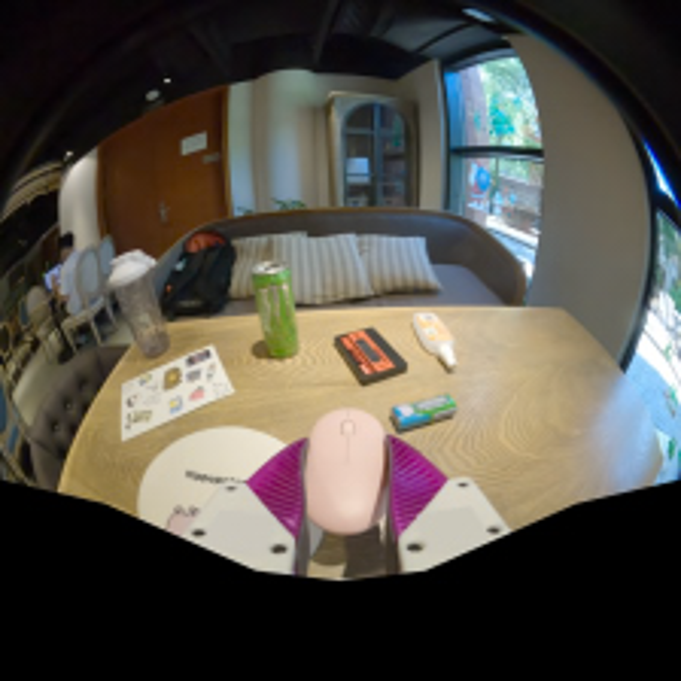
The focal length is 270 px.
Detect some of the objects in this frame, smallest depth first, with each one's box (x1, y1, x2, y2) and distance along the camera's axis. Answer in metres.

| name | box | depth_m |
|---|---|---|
| white round mat | [137, 426, 286, 535] | 0.248 |
| blue green gum pack | [389, 395, 456, 432] | 0.300 |
| clear plastic cup | [109, 252, 170, 359] | 0.342 |
| green drink can | [252, 261, 298, 359] | 0.359 |
| white sticker sheet | [122, 347, 234, 441] | 0.361 |
| black red cassette tape | [334, 328, 407, 386] | 0.406 |
| white glue bottle | [413, 313, 456, 371] | 0.453 |
| black backpack | [161, 231, 234, 319] | 1.084 |
| striped pillow | [274, 234, 374, 304] | 1.137 |
| striped pillow | [359, 234, 441, 295] | 1.147 |
| striped pillow | [231, 231, 307, 298] | 1.281 |
| gray sofa | [155, 207, 526, 316] | 1.285 |
| glass door cabinet | [328, 94, 417, 207] | 1.929 |

